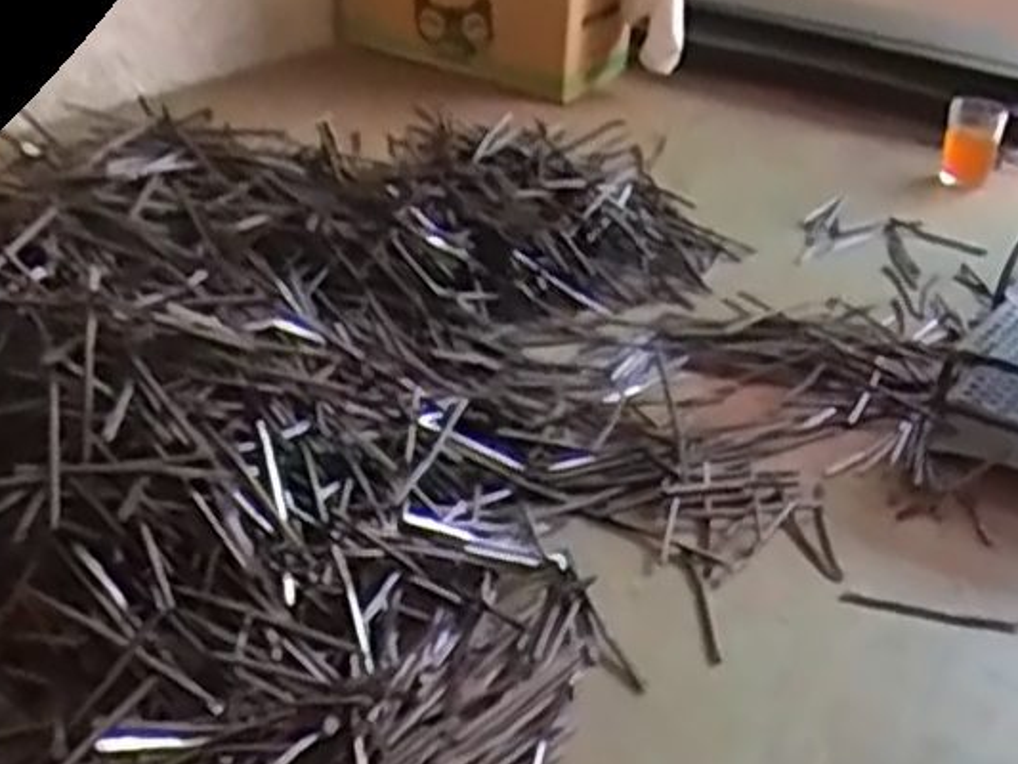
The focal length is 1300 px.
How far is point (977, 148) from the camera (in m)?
1.256
